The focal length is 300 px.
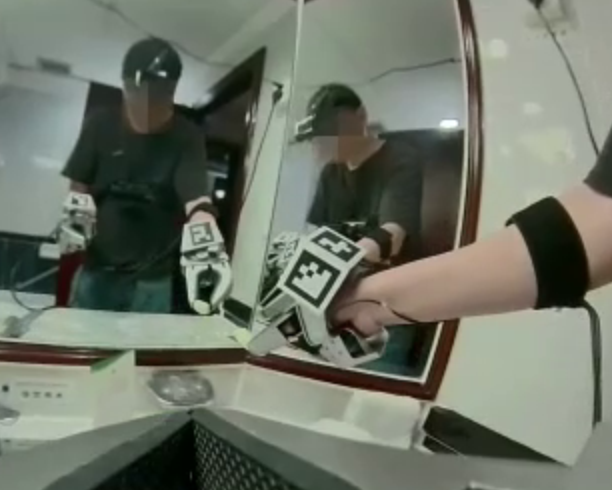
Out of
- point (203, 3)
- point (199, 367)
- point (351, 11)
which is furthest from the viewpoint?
point (203, 3)

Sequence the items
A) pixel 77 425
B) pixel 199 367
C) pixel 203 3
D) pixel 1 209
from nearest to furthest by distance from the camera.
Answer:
1. pixel 77 425
2. pixel 199 367
3. pixel 203 3
4. pixel 1 209

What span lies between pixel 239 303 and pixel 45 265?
6.118 ft

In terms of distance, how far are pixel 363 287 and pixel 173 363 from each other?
1.068 feet

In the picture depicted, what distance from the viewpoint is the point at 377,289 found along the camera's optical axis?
1.161 ft

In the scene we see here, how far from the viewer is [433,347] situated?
587 mm

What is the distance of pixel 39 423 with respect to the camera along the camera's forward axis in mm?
282

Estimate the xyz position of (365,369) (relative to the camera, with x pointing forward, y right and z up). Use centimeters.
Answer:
(58.3, 12.2, -23.4)

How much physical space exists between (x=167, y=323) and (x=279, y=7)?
53.24 inches

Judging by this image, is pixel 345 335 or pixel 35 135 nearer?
pixel 345 335

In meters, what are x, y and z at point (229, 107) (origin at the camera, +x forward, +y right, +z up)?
(1.404, -0.345, 0.694)

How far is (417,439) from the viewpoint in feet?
1.884

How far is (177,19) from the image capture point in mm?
1179

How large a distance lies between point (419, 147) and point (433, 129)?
2.19 inches

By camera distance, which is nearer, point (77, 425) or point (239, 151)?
point (77, 425)

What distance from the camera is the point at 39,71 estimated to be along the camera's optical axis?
4.707 feet

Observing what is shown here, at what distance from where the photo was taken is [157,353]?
42.5 cm

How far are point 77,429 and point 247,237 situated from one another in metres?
0.897

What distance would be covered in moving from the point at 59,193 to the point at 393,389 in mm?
2434

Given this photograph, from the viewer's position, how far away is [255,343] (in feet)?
1.330

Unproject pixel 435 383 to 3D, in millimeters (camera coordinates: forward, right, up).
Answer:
(579, 262, -257)

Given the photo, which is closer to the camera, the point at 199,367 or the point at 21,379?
the point at 21,379

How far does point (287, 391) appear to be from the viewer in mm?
552
